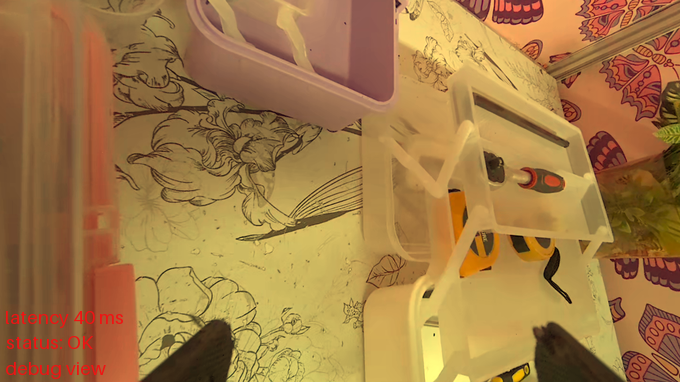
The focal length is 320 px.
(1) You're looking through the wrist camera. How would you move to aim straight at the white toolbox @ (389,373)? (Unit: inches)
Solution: Move 0.1 inches to the right and 6.0 inches down.
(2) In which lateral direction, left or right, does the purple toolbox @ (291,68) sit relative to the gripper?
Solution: Left, that's it.
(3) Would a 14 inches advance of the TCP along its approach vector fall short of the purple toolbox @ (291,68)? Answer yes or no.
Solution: No
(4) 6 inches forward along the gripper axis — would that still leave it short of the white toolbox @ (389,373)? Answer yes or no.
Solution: No
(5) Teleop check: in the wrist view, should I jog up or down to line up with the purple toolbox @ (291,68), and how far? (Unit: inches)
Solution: Should be 1.8 inches up.
